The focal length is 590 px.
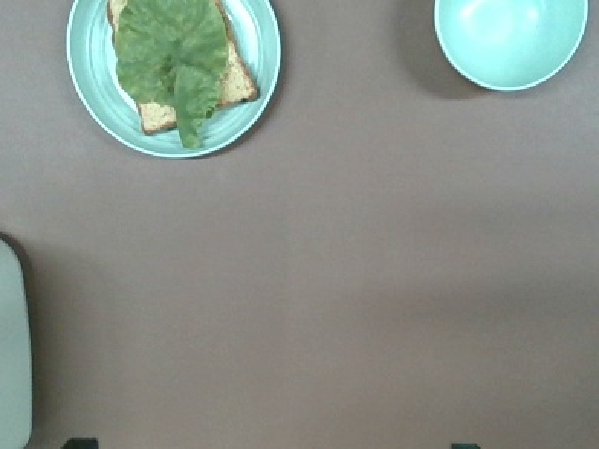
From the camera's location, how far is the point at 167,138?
22.93 inches

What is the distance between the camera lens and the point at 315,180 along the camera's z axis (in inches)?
23.56

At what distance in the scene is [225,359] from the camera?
62.7 cm

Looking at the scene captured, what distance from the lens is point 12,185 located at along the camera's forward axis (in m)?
0.604

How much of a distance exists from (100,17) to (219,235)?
23.5 cm

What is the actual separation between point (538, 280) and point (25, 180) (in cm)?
53.6

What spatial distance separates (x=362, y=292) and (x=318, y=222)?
87mm

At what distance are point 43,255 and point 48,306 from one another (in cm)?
5.4

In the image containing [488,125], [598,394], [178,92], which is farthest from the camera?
[598,394]

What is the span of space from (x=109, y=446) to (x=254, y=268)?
26.0cm

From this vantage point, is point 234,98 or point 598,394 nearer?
point 234,98

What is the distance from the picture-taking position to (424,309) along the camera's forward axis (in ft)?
2.020

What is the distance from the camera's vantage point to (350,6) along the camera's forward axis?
57.6 cm

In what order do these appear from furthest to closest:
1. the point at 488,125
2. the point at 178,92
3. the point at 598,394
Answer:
the point at 598,394, the point at 488,125, the point at 178,92

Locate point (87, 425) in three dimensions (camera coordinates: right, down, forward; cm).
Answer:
(-23.1, 22.0, 64.0)

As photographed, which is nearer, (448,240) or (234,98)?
(234,98)

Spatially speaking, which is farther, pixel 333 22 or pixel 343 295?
pixel 343 295

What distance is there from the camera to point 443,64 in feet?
1.909

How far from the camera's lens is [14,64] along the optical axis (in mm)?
587

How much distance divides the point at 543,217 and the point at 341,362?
0.258 meters

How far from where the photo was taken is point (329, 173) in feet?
1.960

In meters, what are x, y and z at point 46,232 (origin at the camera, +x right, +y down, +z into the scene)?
(-0.258, 0.009, 0.610)

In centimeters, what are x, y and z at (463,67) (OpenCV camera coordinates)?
(14.9, -14.2, 53.9)
